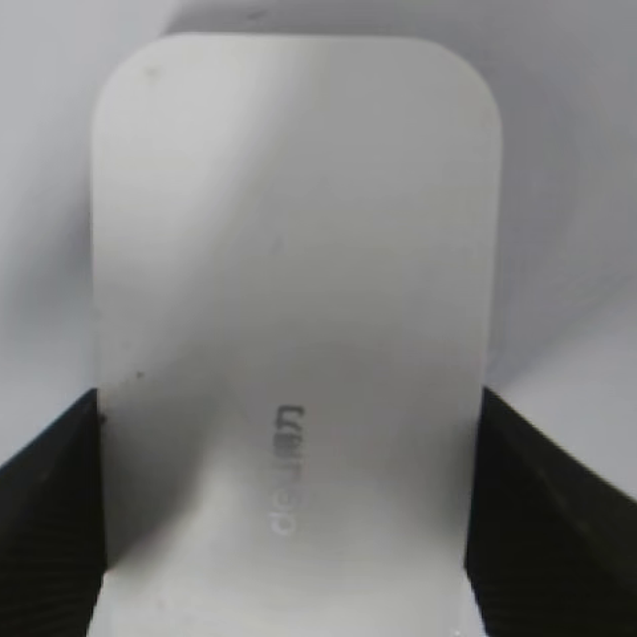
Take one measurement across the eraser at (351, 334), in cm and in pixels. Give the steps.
Real span ~ 6.5 cm
Edges: (98, 334), (489, 334)
Apparent span = 489 - 98 = 391 px
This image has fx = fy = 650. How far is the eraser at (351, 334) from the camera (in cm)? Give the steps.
Depth = focal length * real span / apparent span = 650 * 6.5 / 391 = 10.8 cm
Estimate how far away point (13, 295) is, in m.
0.13
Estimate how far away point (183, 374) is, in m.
0.11
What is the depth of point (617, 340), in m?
0.13
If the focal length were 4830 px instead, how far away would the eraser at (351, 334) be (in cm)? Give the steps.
Depth = focal length * real span / apparent span = 4830 * 6.5 / 391 = 80.3 cm
